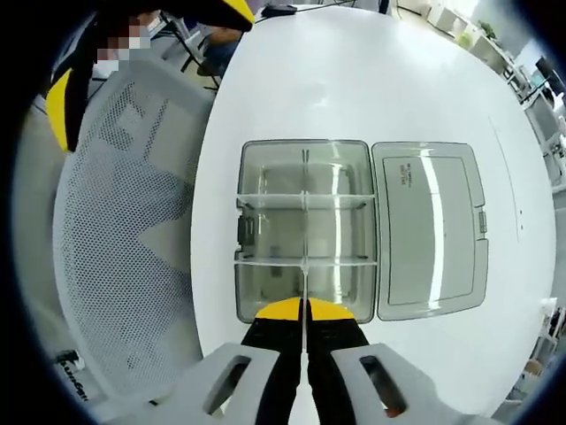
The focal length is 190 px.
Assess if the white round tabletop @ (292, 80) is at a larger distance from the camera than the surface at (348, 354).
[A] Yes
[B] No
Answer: A
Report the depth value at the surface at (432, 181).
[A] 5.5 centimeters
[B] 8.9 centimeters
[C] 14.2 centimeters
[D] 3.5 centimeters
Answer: C
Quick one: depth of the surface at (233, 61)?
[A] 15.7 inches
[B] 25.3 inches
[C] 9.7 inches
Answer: C
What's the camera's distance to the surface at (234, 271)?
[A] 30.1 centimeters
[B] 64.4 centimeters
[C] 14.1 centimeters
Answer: C
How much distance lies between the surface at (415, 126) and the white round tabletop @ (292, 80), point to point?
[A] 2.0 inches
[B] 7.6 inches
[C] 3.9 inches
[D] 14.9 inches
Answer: B
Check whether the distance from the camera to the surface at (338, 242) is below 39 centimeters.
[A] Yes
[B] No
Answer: A
